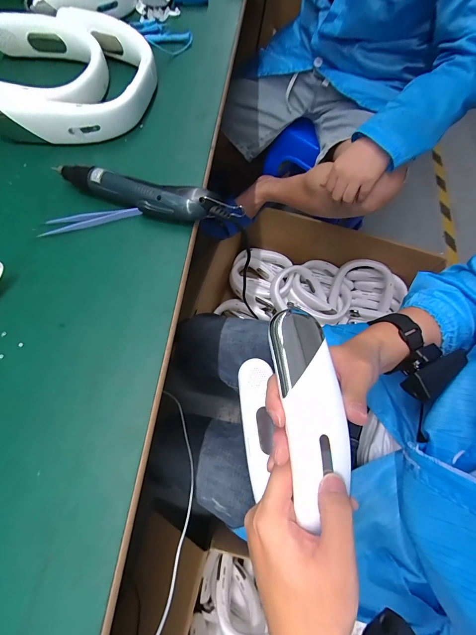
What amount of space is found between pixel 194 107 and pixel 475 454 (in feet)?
1.897

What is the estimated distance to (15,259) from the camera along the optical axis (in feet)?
1.189

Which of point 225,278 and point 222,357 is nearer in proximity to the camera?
point 222,357

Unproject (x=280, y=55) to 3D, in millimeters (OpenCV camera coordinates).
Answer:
(114, -694, 776)

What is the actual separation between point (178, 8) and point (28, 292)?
607 millimetres

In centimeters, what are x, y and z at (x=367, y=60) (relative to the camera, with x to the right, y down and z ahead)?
(29.8, -59.0, 67.3)

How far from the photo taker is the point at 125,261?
0.367 metres

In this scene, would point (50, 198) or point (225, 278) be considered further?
point (225, 278)

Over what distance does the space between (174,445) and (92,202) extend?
412mm

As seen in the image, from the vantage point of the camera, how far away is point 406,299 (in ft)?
1.273

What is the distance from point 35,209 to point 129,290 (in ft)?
0.592

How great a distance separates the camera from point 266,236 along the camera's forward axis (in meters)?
1.122

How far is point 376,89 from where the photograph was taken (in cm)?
68.4

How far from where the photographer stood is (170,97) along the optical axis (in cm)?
47.9

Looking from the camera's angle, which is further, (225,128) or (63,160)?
(225,128)

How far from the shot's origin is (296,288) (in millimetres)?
1111

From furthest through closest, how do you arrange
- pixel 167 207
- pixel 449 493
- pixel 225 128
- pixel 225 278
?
1. pixel 225 278
2. pixel 225 128
3. pixel 167 207
4. pixel 449 493

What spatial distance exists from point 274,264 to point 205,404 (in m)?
0.606

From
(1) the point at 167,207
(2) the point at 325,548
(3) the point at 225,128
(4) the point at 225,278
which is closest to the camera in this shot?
(2) the point at 325,548

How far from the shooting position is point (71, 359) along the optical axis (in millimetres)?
314

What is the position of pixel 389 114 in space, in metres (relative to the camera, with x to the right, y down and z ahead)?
(0.257, -0.344, 0.497)

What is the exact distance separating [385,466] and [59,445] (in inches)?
14.35

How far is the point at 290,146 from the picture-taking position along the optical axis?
96.0 centimetres
